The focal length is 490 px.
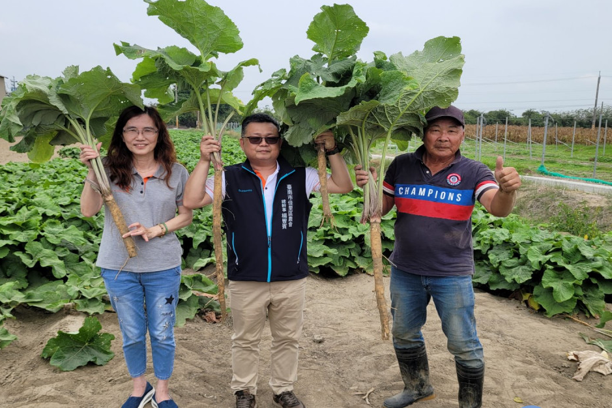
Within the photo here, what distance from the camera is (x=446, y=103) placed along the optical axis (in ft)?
9.66

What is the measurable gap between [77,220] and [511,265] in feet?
19.7

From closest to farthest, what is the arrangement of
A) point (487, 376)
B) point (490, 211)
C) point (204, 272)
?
point (490, 211), point (487, 376), point (204, 272)

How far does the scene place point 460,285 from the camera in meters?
3.04

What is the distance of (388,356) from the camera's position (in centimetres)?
439

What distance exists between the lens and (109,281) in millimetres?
3091

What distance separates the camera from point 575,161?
22.7m

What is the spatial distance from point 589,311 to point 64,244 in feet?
20.0

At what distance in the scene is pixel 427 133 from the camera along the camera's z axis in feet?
10.1

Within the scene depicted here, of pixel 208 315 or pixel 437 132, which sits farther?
pixel 208 315

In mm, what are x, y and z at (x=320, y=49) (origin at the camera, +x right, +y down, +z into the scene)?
(96, -974, 3051)

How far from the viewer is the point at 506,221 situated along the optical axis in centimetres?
687

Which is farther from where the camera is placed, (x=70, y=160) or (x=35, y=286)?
(x=70, y=160)

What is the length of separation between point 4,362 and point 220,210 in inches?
101

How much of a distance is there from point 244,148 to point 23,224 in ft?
14.0

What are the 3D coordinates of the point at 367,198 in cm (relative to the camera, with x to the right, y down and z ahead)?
(41, -4, 319)

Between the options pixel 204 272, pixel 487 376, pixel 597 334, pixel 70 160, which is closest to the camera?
pixel 487 376

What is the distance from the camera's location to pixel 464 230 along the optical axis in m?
3.08

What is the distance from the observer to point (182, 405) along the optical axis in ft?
11.6

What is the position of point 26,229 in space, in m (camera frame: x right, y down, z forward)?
(-3.41, 0.31, 5.99)

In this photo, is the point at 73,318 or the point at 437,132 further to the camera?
the point at 73,318

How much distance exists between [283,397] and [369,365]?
3.56 ft

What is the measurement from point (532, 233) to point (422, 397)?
3360 mm
